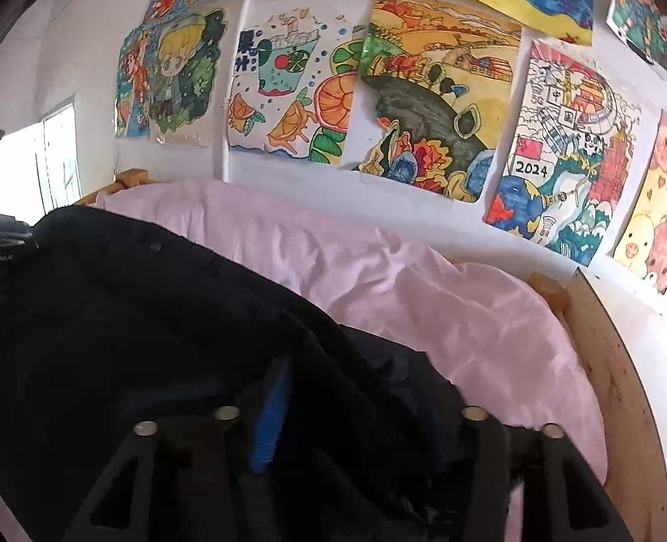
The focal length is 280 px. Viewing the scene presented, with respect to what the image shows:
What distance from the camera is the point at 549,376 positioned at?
21.6 centimetres

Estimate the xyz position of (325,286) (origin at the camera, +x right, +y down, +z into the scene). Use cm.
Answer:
(-1.1, 2.0, 37.7)

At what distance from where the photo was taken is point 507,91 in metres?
0.32

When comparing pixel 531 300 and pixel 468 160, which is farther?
pixel 468 160

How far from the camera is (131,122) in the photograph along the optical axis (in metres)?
0.60

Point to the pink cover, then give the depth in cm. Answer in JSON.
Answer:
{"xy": [461, 315], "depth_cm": 31.9}

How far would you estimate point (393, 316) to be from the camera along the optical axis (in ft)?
1.13

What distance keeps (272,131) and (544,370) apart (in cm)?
56.8

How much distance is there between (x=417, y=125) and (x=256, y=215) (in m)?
0.30

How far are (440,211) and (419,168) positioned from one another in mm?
85

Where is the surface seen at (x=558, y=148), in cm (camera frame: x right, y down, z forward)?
(36.7, -21.2, 32.7)

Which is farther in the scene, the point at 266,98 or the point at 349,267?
the point at 266,98

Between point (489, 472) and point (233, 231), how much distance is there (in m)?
0.41

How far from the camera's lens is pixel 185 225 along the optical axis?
39.7cm

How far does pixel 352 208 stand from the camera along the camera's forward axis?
528mm

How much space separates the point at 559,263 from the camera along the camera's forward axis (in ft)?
1.37

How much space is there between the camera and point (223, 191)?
1.608 ft
